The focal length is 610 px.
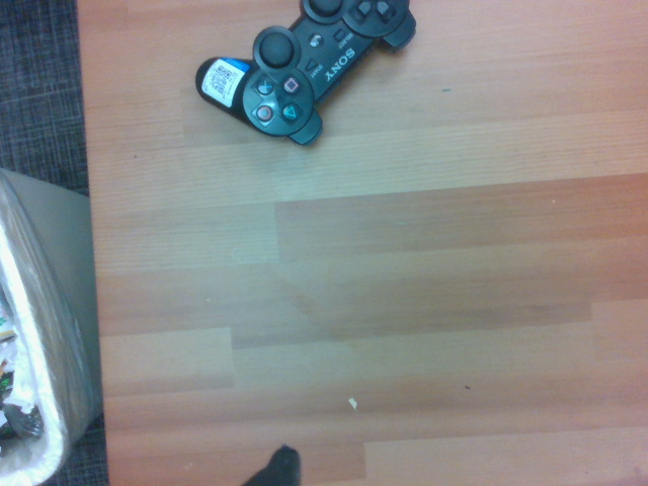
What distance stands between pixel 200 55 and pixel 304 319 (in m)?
0.206

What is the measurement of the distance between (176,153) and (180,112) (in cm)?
3.0

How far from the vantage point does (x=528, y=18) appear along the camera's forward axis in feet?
1.446

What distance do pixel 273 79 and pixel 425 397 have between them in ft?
0.796

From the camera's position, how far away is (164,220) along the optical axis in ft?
1.459

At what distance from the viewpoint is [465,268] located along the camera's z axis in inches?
17.22

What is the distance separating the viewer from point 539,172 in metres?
0.437

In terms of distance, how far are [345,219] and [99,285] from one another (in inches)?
7.21

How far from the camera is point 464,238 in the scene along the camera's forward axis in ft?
1.437

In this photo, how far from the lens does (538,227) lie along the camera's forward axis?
0.437 m

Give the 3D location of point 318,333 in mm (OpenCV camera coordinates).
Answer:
(-5, 70, 439)

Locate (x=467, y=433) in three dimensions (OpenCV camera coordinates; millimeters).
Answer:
(100, 138, 434)

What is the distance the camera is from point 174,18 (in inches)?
17.76

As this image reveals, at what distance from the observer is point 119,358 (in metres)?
0.443
